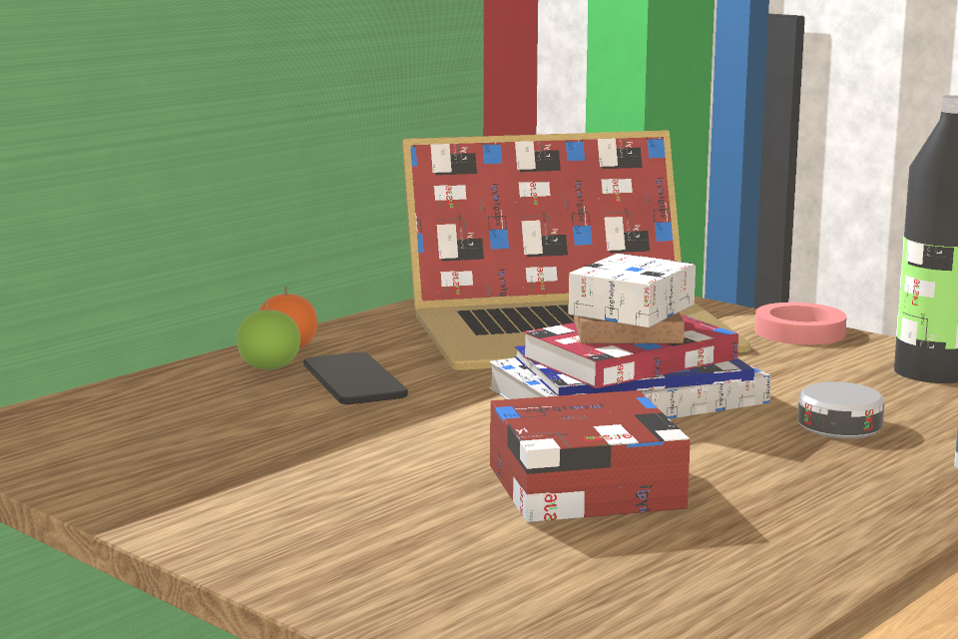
Which is closer to where the photo was taken from, the box seen at (588,455) or point (522,313)?
Answer: box seen at (588,455)
What's the z-distance of the can seen at (840,409) from the camera in feet? Round it. Number only.
Answer: 5
Let me know the depth of the phone seen at (355,377). Use feet. Round it. Number only.
Answer: 6
What's the range from the camera to point (586,150) in feet? Round it. Number only.
Answer: 7
If you measured from the camera, would point (7,239) or point (564,278) be closer?
Answer: point (7,239)
